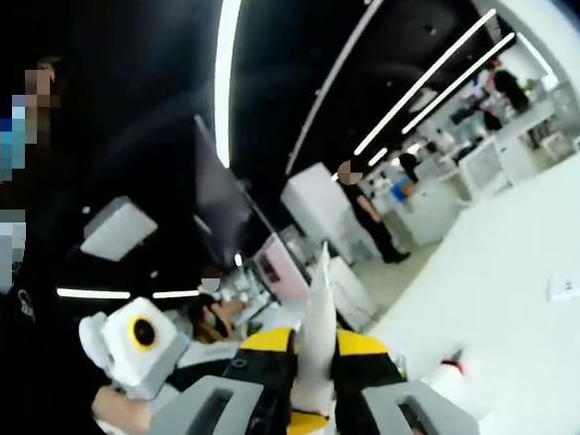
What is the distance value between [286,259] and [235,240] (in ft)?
0.612

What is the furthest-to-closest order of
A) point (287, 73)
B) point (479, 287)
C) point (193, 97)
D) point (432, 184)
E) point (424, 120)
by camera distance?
point (424, 120) → point (287, 73) → point (432, 184) → point (193, 97) → point (479, 287)

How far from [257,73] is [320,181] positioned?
3270 millimetres

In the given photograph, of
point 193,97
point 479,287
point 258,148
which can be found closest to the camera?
point 479,287

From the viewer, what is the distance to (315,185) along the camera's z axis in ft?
16.303

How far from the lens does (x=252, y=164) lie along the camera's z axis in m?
3.893

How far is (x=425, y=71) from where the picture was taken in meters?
3.078

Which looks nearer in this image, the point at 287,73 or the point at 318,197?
the point at 287,73

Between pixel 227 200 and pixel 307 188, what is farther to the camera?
pixel 307 188

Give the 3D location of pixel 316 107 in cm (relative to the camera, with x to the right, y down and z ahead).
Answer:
(37.7, -173.5, 298.9)

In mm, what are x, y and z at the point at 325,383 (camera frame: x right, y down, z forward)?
(15, 82, 80)

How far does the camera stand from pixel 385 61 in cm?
266.4

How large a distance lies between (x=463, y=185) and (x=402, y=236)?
1.849 metres

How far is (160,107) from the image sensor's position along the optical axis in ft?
5.524

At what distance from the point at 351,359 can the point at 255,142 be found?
11.822ft

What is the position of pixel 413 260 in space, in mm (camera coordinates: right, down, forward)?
(1662, 573, 2474)

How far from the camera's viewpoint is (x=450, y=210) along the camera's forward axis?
198.0cm

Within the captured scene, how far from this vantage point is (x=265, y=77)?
2215mm

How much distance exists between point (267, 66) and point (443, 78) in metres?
4.011

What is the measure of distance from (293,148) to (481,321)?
4.177 metres

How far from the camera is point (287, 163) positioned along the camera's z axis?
4.545 m

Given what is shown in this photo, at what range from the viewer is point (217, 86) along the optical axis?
1.541 metres

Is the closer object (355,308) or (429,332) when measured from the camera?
(429,332)
